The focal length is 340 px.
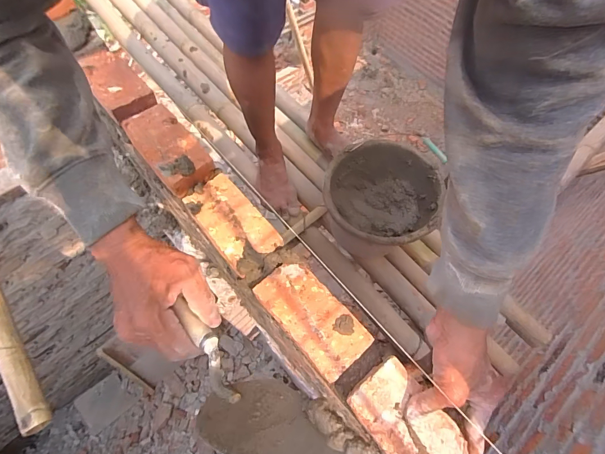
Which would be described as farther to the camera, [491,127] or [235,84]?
[235,84]

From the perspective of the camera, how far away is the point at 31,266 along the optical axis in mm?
1464

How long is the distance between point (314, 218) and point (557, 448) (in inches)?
27.37

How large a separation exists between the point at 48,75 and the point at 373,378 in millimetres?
460

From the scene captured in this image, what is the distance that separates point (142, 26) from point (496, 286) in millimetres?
1521

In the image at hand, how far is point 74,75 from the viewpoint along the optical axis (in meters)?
0.334

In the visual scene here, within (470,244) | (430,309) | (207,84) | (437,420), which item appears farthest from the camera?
(207,84)

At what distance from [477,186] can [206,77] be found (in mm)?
1145

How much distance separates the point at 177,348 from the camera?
310 millimetres

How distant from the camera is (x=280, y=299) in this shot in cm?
44.8

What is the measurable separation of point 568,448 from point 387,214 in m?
0.562

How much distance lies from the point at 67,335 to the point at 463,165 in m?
2.586

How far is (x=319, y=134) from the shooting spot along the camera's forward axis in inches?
39.10

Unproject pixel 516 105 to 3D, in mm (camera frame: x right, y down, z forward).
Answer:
(159, -91, 251)

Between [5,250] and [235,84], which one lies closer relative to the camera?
[235,84]

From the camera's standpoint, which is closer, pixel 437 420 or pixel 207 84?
pixel 437 420

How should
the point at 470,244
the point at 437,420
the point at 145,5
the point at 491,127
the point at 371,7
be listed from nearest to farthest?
the point at 491,127
the point at 470,244
the point at 437,420
the point at 371,7
the point at 145,5

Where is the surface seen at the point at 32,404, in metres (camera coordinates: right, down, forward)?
(-0.619, 0.408, 0.773)

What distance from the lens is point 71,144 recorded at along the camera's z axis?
1.000 feet

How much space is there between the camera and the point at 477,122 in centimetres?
26.7

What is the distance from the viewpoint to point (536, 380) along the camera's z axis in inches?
35.02

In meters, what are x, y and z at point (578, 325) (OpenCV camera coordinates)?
(0.782, 0.280, 0.956)

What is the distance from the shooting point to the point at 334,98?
3.036ft
